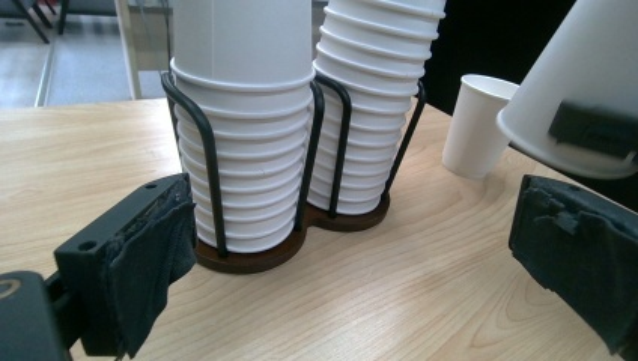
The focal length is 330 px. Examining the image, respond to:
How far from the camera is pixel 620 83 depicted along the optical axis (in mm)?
177

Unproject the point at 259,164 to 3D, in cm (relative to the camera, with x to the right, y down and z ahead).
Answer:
(-3.6, -1.0, 20.0)

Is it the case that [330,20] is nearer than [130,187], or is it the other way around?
[330,20]

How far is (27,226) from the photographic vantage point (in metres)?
0.251

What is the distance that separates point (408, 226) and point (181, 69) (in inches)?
9.39

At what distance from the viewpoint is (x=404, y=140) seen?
11.60 inches

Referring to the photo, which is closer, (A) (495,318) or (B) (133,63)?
(A) (495,318)

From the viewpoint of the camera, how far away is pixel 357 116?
0.802ft

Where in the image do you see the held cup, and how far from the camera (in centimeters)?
[580,74], 18.7 centimeters

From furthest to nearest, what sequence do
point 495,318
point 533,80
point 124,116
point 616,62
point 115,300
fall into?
point 124,116
point 495,318
point 533,80
point 616,62
point 115,300

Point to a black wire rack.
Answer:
[256, 254]

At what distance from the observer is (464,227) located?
0.327m

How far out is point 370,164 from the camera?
0.272m

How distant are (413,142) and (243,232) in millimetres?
327

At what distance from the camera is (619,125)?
0.567 ft

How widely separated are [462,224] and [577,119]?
16.8cm

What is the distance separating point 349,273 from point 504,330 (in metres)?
0.118

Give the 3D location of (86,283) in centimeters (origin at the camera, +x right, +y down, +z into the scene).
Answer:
(-4.4, 1.9, 6.1)

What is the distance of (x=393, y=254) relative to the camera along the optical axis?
282 mm
